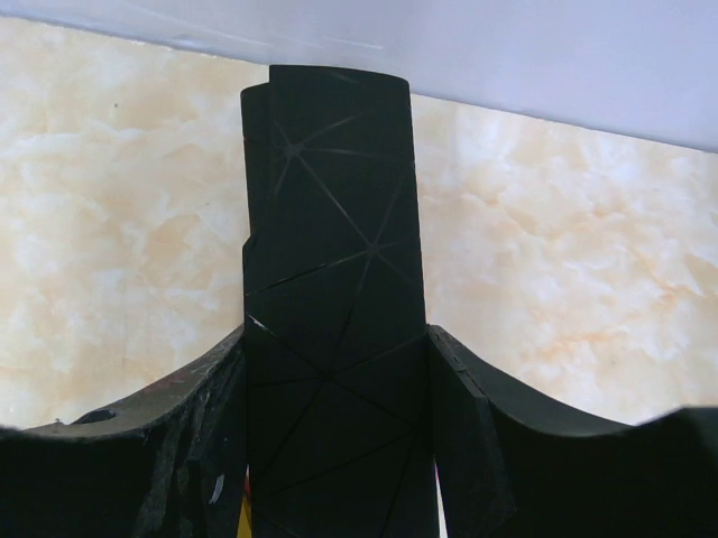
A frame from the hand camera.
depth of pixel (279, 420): 0.120 meters.
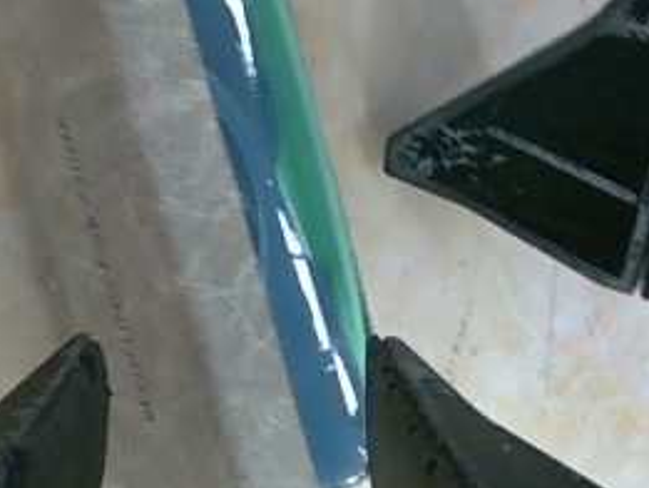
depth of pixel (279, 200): 0.264 meters.
